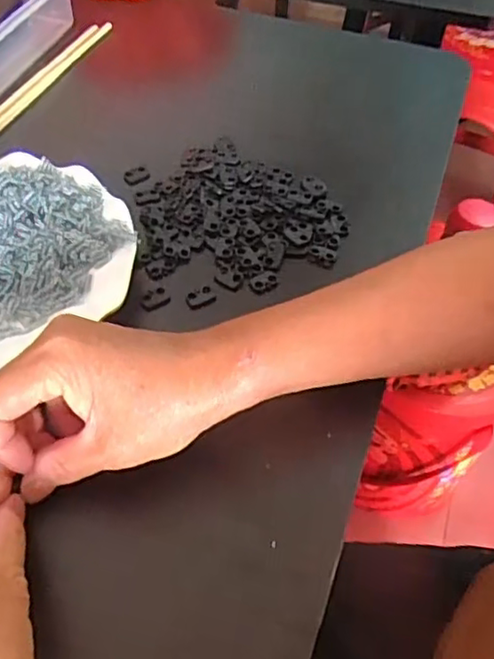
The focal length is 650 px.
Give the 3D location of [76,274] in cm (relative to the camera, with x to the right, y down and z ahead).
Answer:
(-10.5, -3.4, 39.3)

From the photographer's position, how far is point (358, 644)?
1.528 ft

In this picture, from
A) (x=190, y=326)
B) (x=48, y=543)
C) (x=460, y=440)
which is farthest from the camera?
(x=460, y=440)

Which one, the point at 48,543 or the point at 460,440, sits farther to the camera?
the point at 460,440

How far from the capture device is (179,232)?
435mm

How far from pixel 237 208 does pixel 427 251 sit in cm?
14.5

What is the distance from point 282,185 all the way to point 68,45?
0.929 ft

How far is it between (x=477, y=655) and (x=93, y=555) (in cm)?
21.3

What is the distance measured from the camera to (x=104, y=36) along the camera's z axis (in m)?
0.624

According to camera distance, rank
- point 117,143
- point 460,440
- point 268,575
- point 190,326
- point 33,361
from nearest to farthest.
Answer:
point 33,361, point 268,575, point 190,326, point 117,143, point 460,440

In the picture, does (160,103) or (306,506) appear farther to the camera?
(160,103)

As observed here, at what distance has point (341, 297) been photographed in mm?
341

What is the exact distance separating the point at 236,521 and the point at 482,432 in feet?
2.083

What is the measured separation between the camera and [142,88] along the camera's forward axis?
26.75 inches

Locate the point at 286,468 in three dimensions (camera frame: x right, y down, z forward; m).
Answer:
(0.020, 0.072, 0.341)

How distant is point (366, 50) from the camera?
60.9 cm

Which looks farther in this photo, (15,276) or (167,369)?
(15,276)

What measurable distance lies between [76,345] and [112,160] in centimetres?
44.9

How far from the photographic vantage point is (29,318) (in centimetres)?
38.4

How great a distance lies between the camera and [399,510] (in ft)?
3.551

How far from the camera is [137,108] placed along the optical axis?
685 mm

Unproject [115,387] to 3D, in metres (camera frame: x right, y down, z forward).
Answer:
(-0.060, 0.026, 0.291)

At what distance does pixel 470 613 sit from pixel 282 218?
264 mm
